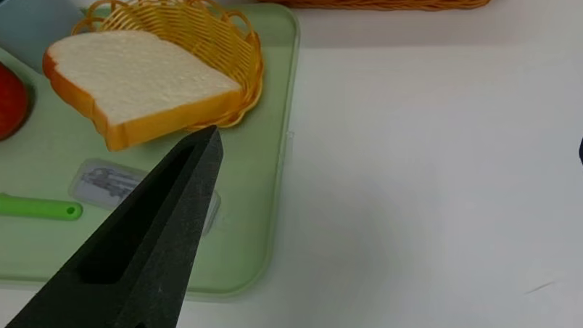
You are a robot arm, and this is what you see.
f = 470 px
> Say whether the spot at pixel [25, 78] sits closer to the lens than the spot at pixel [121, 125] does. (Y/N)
N
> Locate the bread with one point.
[138, 84]
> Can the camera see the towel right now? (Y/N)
N
